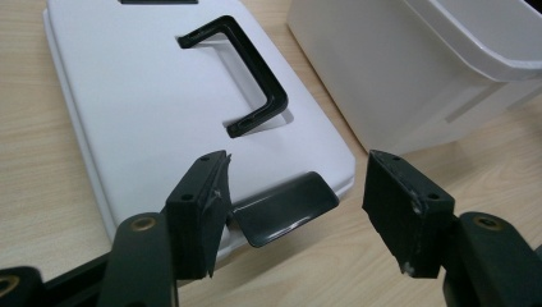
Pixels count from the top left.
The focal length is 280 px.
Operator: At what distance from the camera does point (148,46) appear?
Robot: Approximately 0.215 m
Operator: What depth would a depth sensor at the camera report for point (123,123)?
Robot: Approximately 0.174 m
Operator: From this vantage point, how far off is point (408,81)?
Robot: Approximately 0.212 m
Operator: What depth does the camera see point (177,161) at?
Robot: Approximately 0.172 m
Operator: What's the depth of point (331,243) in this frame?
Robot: Approximately 0.202 m
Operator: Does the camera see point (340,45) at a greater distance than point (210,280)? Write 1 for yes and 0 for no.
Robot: 1
